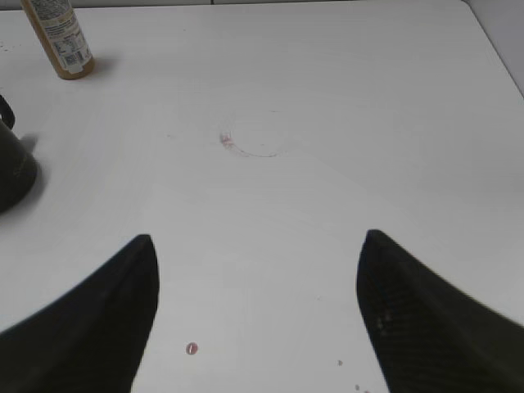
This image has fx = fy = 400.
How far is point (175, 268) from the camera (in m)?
0.353
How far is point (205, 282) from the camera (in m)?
0.344
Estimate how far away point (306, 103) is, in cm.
48.2
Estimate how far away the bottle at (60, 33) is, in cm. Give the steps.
True size ≈ 4.9 cm
Endpoints: (42, 43), (79, 24)
Apparent size = √((79 − 42)² + (43 − 24)²) = 42 px
Depth = focal length × true size ÷ apparent size = 400 × 4.9 ÷ 42 = 46.7 cm
